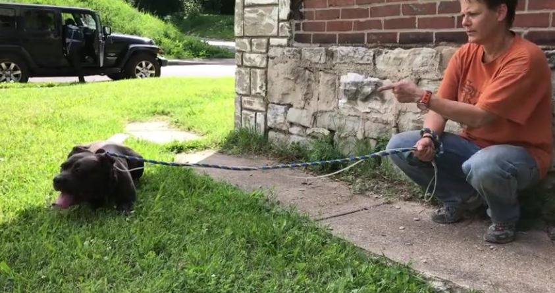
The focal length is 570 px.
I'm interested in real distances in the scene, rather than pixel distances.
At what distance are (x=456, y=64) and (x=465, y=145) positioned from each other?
456 millimetres

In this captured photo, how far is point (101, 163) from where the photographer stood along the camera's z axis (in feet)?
10.5

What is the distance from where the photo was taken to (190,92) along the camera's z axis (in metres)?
8.41

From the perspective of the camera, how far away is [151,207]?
3354 mm

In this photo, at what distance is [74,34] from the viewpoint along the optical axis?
36.5 ft

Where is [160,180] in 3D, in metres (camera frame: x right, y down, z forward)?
(-0.81, 0.23, 3.91)

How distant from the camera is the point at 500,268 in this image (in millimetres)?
2545

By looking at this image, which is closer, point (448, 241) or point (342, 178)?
point (448, 241)

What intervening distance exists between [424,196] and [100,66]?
30.6 ft

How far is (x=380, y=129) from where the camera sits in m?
4.02

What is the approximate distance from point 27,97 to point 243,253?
6.26 meters

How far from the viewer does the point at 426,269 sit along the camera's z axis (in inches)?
100

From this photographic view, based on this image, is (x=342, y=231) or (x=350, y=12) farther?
(x=350, y=12)

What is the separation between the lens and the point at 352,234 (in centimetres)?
299

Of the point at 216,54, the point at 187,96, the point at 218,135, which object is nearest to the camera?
the point at 218,135

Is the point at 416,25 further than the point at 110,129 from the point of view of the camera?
No

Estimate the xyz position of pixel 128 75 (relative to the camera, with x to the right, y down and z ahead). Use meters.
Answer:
(-3.16, -1.50, 12.01)

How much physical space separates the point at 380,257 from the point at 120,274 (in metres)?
1.19

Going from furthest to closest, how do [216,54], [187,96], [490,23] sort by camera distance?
[216,54] → [187,96] → [490,23]

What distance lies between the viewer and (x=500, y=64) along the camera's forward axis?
109 inches

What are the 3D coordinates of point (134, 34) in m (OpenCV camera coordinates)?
(-4.98, -3.91, 19.73)

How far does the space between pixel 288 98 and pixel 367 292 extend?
259 centimetres

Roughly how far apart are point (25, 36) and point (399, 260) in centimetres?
997
